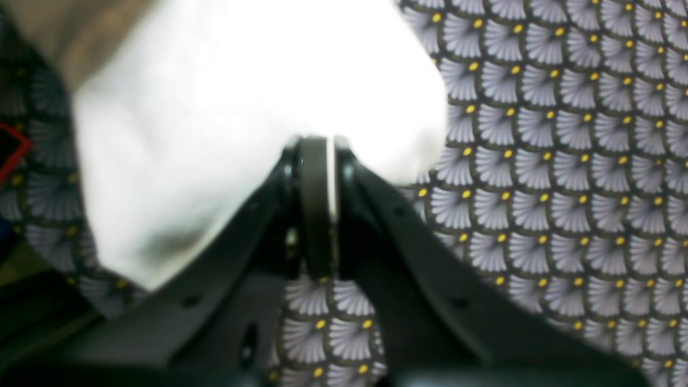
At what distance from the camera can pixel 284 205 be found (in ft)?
0.304

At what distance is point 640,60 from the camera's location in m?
0.238

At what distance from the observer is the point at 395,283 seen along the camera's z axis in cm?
7.5

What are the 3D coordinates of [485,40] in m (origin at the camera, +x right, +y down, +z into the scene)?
(0.088, -0.095, 0.216)

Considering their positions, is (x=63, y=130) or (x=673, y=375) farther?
(x=673, y=375)

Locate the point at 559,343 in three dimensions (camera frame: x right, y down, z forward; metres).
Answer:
(0.031, 0.022, 0.051)

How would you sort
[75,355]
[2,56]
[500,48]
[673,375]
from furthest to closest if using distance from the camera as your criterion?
[673,375] → [500,48] → [2,56] → [75,355]

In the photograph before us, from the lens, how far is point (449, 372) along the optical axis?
0.039 m

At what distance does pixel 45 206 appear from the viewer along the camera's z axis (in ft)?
0.566

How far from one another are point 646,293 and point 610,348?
0.150ft

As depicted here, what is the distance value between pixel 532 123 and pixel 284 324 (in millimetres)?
197

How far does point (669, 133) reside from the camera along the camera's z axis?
24.4 cm

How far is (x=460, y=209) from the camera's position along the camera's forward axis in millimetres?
217

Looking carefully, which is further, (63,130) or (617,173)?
(617,173)

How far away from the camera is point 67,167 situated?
0.174 metres

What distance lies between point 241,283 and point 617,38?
0.951 ft

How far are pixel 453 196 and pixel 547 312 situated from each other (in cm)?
9.8

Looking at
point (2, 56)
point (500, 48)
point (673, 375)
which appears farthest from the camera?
point (673, 375)

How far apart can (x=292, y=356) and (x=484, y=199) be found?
14.9 cm

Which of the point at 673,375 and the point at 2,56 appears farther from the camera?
the point at 673,375

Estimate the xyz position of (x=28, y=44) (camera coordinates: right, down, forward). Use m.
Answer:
(-0.164, -0.077, 0.168)

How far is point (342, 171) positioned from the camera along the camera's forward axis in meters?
0.099
